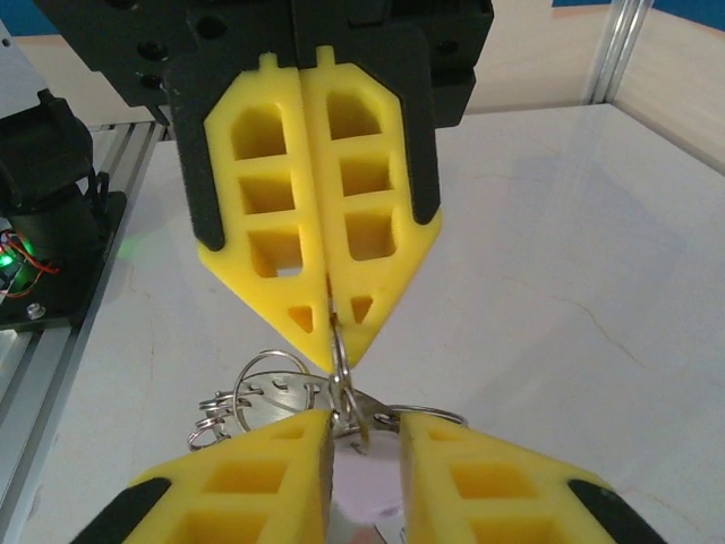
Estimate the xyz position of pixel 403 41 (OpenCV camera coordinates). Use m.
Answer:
(0.009, -0.045, 0.087)

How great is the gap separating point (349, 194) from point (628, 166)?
0.59 meters

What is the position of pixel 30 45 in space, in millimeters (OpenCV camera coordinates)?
(-431, -295, 576)

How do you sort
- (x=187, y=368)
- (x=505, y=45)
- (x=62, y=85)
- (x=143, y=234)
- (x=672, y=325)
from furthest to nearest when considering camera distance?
(x=505, y=45), (x=62, y=85), (x=143, y=234), (x=672, y=325), (x=187, y=368)

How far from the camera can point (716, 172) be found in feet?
1.80

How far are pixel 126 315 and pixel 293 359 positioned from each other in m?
0.16

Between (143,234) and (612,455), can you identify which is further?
(143,234)

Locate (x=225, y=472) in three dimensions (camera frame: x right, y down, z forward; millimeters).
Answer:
(-21, 31, 69)

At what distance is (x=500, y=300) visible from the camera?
0.39 meters

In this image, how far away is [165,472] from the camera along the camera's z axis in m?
0.07

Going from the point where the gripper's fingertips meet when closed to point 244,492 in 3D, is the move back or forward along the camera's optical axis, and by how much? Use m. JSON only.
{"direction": "back", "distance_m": 0.022}

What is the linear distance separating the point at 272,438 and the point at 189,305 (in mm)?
333

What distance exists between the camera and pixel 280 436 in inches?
3.09

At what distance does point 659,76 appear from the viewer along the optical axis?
657mm

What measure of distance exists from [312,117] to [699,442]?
337 mm

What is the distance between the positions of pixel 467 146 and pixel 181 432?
1.613 feet

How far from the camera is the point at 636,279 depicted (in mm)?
405

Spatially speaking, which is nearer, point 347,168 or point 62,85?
point 347,168

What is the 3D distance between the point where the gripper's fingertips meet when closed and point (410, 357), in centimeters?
25.3

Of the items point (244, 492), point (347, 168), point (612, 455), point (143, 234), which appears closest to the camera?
point (244, 492)

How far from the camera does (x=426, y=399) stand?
0.31 metres

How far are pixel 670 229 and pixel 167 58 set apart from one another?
1.687 ft

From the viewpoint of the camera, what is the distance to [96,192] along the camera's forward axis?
43.0cm

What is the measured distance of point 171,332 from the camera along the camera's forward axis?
0.36 m

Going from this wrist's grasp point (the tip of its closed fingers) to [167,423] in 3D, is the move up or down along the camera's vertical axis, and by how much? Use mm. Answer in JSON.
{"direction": "down", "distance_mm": 69}

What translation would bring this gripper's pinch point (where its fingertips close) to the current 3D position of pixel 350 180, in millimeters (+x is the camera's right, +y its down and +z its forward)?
(-3, -53, 1)

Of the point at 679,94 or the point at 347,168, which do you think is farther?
the point at 679,94
